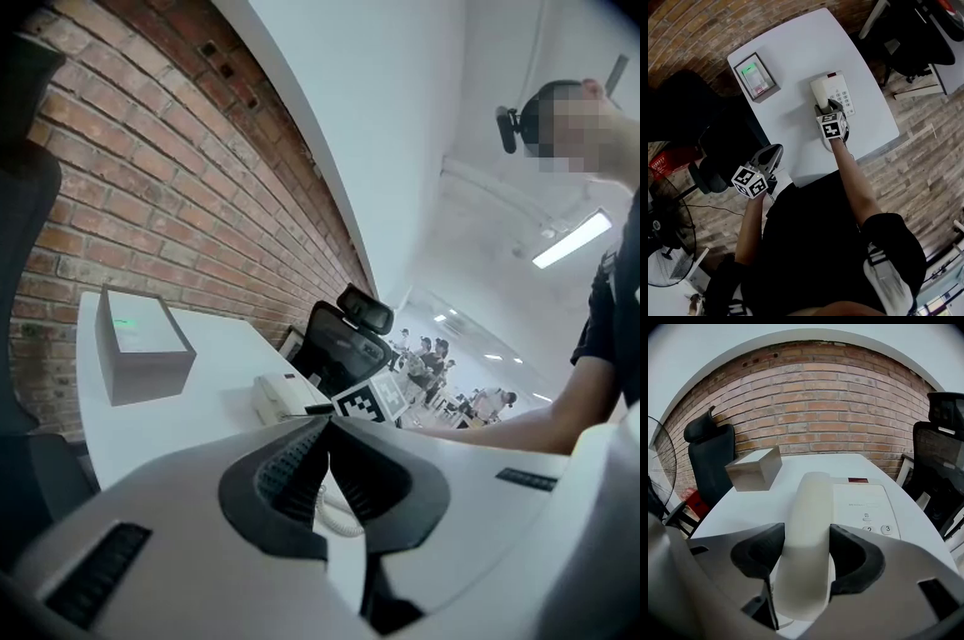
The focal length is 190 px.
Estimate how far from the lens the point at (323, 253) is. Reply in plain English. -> The point at (323, 253) sits about 1.08 meters away.
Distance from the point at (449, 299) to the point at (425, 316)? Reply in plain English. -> My estimate is 1.12 meters.
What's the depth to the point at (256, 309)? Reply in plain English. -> Looks like 0.90 meters.
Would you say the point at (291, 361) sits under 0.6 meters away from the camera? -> no
